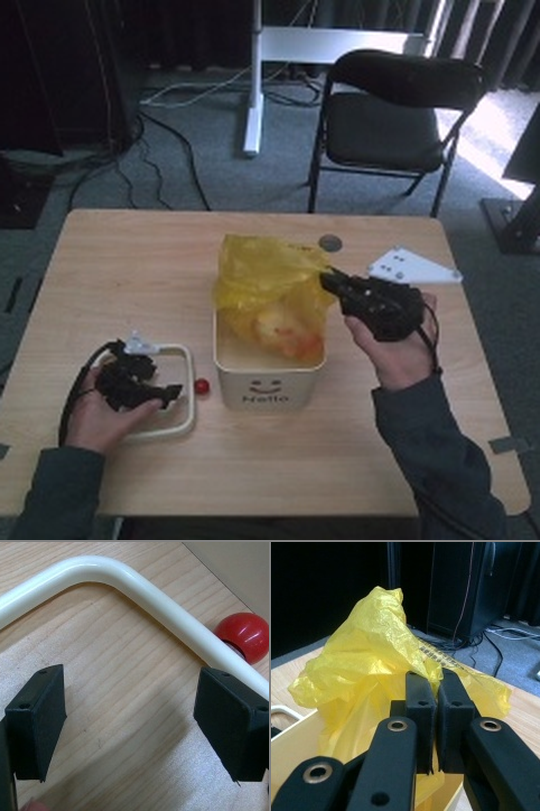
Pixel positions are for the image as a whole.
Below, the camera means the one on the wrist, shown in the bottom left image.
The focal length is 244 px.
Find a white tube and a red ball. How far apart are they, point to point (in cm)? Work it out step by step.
White tube: at (96, 570), depth ≈ 11.4 cm
Red ball: at (244, 636), depth ≈ 10.6 cm
Offset across the image ≈ 7.3 cm
Depth offset = 11.4 - 10.6 = 0.8 cm
Total distance = √(offset across the image² + depth offset²) = √(7.3² + 0.8²) = 7.3 cm
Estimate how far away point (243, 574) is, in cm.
12.9
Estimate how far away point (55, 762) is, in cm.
10.0
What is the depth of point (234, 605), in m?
0.136
